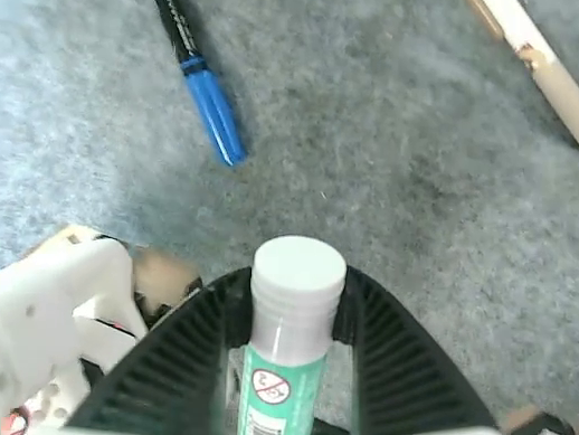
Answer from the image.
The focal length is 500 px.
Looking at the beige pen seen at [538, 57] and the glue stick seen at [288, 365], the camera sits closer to the glue stick.
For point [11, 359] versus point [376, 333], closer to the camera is point [376, 333].
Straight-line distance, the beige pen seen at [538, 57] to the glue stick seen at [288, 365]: 147mm.
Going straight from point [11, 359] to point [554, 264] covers 204mm.
